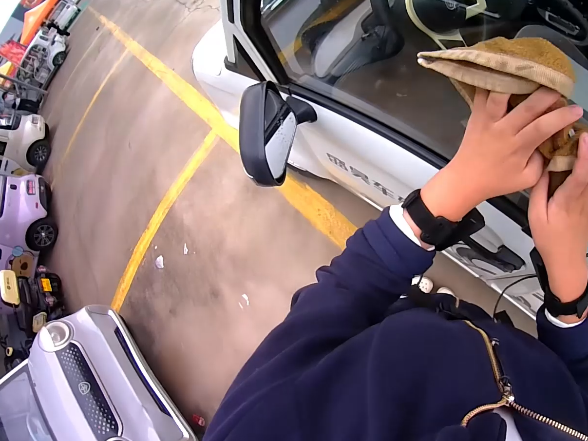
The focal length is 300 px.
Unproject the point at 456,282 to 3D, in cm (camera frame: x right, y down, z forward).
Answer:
(66.6, 24.7, 108.6)

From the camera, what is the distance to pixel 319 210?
153.4 cm

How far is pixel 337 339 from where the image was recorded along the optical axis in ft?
0.75

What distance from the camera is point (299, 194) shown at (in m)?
1.60

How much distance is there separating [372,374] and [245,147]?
406mm

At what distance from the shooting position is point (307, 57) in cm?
72.5

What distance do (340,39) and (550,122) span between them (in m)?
0.70

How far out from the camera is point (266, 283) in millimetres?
1569

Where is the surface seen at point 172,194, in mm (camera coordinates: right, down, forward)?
(-870, -205, 2006)

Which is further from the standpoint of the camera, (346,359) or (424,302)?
(424,302)

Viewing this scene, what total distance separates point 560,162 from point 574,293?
0.15m

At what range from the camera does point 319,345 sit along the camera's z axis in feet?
0.73

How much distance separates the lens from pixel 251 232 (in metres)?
1.67

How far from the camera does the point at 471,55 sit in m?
0.19

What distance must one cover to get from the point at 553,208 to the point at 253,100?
46.5 centimetres

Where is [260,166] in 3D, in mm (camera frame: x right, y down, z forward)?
(-57, -88, 489)

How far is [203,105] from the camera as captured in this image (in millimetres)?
2075

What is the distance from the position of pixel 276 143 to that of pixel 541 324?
524mm

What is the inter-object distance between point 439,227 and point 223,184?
5.373 feet
